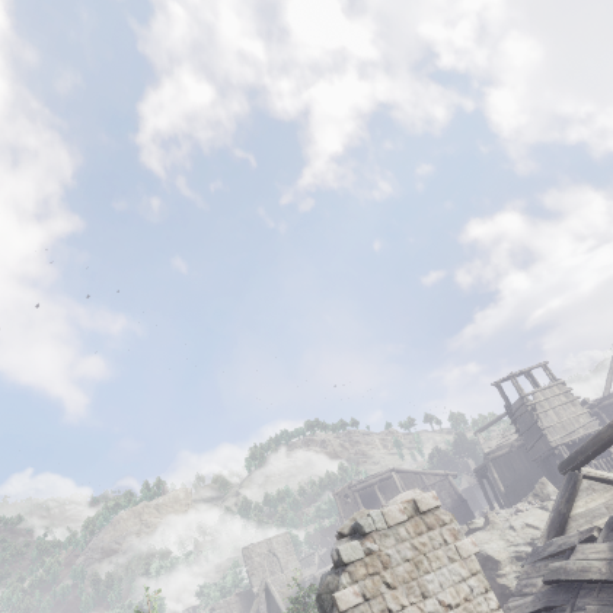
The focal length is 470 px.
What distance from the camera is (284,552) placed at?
5436cm

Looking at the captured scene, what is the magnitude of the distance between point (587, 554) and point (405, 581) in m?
4.21

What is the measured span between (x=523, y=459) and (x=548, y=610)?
34.4 meters

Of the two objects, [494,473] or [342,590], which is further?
[494,473]

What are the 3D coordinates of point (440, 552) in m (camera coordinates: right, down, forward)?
(2.34, 4.39, 7.94)

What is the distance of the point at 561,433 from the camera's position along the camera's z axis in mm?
30900

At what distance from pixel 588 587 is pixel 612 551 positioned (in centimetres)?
80

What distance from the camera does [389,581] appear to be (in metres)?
7.29

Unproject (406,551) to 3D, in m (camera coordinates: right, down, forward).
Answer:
(1.71, 4.27, 7.73)

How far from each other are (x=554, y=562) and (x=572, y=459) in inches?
142

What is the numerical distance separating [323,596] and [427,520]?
2350mm

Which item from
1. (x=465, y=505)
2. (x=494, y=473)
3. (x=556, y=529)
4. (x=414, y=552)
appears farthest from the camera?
(x=465, y=505)

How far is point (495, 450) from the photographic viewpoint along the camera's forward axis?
41.1 meters

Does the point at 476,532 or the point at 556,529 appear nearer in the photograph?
the point at 556,529

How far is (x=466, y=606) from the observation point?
749cm

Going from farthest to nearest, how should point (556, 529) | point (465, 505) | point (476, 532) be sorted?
point (465, 505) → point (476, 532) → point (556, 529)

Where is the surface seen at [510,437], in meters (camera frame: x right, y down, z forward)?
(18.15, 12.14, 41.59)

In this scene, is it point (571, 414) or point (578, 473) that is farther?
point (571, 414)

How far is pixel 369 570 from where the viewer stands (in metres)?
7.29

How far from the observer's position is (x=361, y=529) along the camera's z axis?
7.64m

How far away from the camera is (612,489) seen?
12.9 m

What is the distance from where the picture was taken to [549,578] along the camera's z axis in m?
9.34

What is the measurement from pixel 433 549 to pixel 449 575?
47 centimetres
